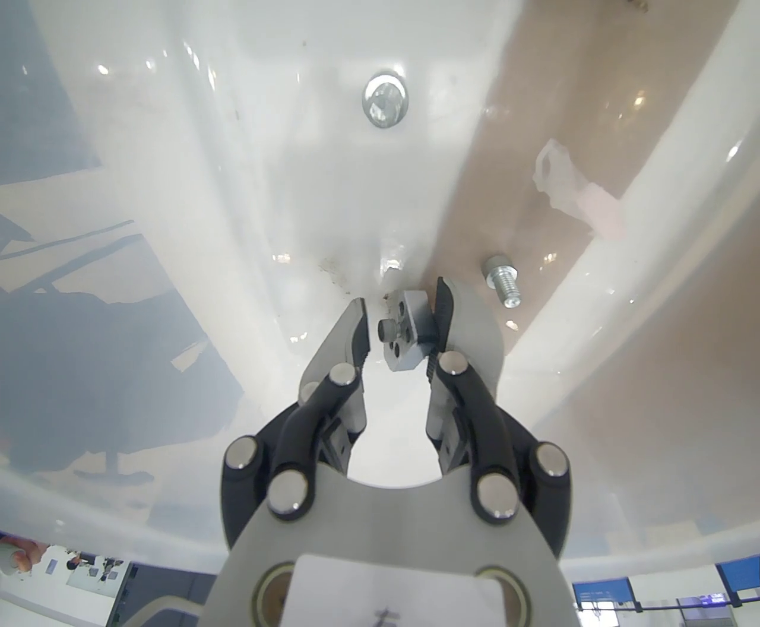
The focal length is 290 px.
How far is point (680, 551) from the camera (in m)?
0.099
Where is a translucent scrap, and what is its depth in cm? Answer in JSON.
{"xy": [573, 189], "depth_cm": 10.0}
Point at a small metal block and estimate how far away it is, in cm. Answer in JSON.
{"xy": [404, 344], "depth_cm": 11.7}
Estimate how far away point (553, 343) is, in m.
0.160
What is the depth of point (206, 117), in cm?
8.1
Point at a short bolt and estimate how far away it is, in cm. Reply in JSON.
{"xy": [502, 279], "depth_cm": 11.5}
